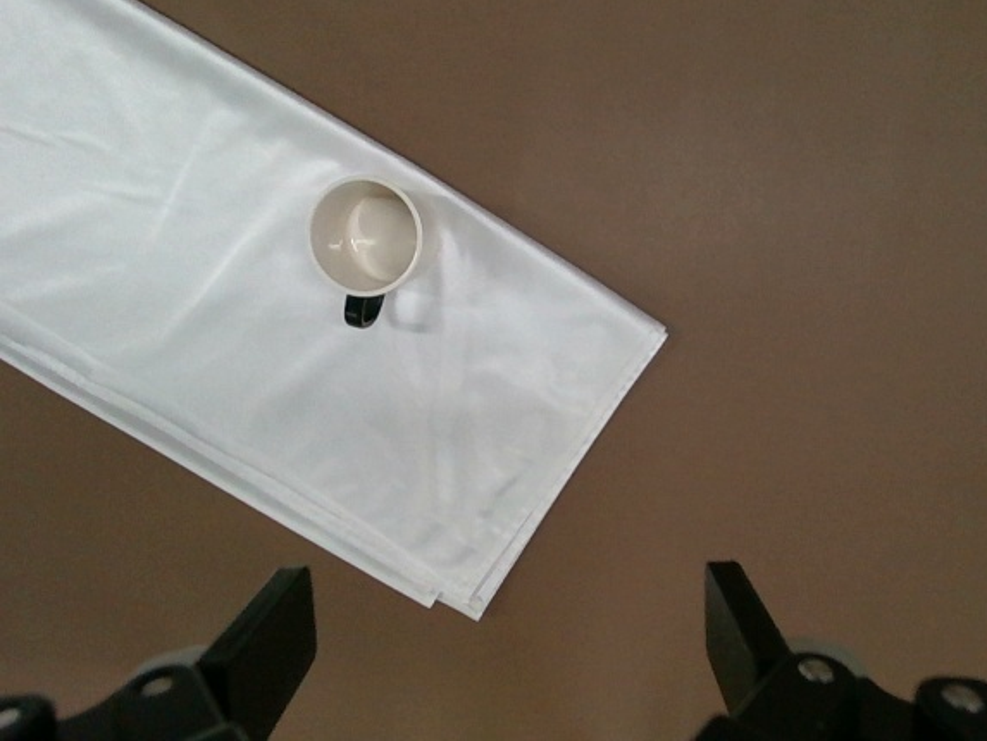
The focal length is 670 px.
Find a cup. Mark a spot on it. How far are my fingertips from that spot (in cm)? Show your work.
Where the fingertips would meet: at (511, 572), depth: about 16.4 cm
Cup: at (366, 223), depth: about 61.6 cm
Ahead = object depth - fingertip depth = 61.6 - 16.4 = 45.2 cm
Right of the fingertips: about -16.4 cm
Down from the fingertips: about -15.9 cm
Distance = sqrt(ahead^2 + right^2 + down^2) = sqrt(45.2^2 + (-16.4)^2 + (-15.9)^2) = 50.6 cm
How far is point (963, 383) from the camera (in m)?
0.615
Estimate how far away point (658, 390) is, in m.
0.627
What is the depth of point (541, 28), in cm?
58.7
